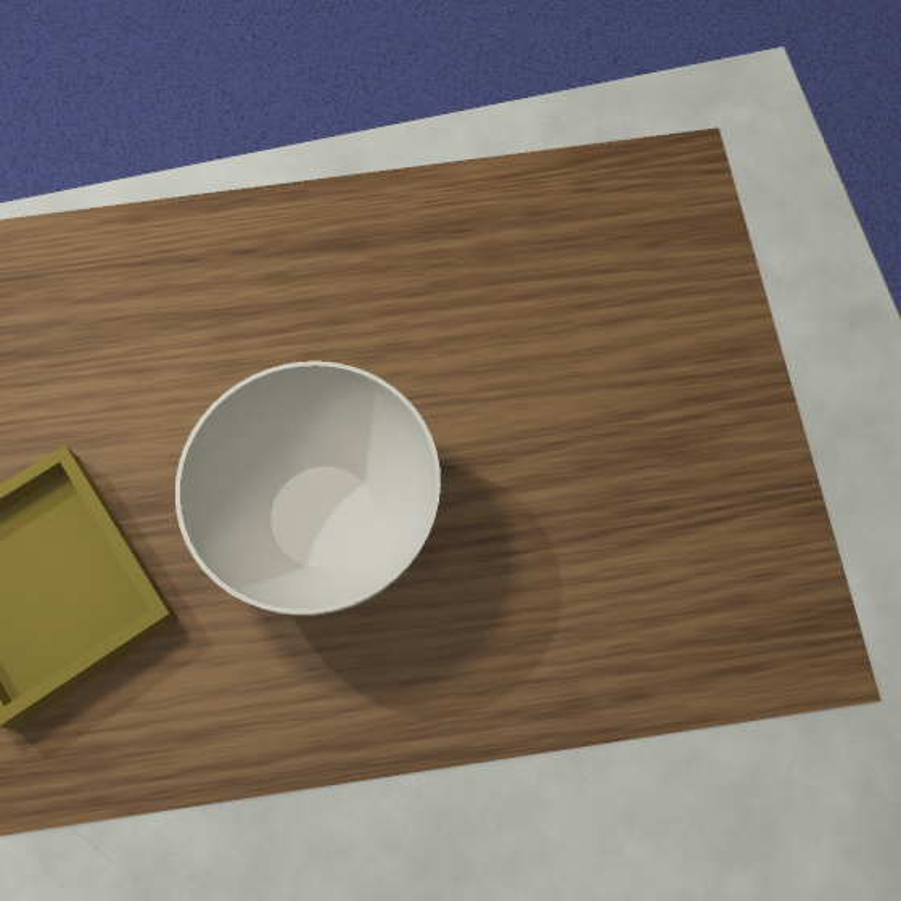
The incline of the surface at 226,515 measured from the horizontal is 55 deg.
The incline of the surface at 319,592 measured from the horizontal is 54 deg.
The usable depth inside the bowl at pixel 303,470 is 6.0 cm.
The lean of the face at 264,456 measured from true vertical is 40 deg.
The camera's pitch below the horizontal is 70 deg.
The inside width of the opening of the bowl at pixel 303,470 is 12.5 cm.
